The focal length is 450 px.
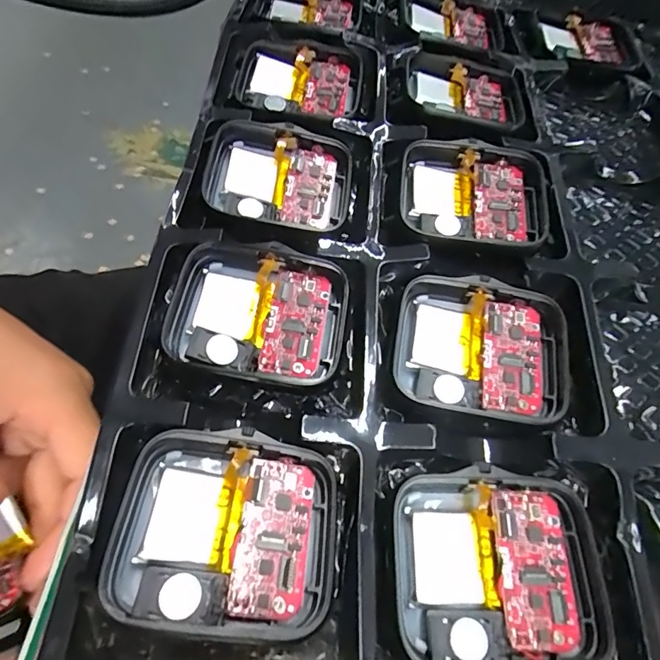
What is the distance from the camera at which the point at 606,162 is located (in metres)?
0.159

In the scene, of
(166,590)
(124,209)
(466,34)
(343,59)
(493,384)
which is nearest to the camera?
(166,590)

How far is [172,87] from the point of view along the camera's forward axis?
1079 mm

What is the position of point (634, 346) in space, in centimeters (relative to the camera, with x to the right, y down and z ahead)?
(8.3, 0.5, 12.4)

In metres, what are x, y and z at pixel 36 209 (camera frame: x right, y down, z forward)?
(-0.631, -0.260, 0.976)

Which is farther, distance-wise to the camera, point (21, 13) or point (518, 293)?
point (21, 13)

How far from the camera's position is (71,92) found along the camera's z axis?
3.631 feet

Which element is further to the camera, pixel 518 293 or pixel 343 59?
pixel 343 59

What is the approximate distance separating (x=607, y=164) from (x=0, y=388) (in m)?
0.232

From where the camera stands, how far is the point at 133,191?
1033 millimetres

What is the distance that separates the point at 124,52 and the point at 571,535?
1.346 metres

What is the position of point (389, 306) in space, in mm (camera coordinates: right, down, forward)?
(16, -7, 126)

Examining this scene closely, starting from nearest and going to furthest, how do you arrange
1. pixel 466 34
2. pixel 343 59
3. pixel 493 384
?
pixel 493 384, pixel 343 59, pixel 466 34

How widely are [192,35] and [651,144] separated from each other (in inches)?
39.57

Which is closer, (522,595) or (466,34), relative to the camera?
(522,595)

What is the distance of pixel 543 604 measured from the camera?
93 millimetres

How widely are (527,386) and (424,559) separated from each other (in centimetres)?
4.8

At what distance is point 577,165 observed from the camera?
0.499 feet

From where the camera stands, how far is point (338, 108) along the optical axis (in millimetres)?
157

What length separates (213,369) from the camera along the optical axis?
105 mm

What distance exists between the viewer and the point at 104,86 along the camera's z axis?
1206mm

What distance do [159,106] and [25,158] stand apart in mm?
335

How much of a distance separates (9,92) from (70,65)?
0.507 feet
